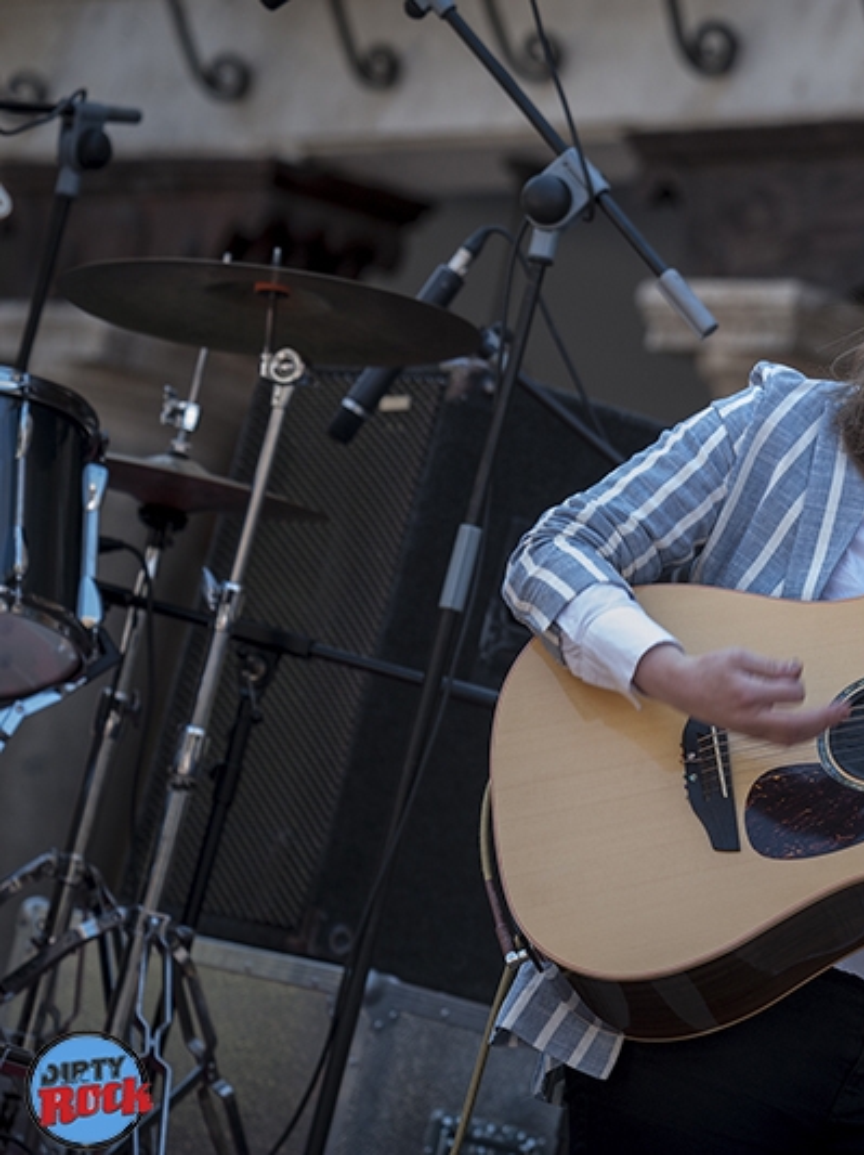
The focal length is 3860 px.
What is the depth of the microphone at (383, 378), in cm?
594.9
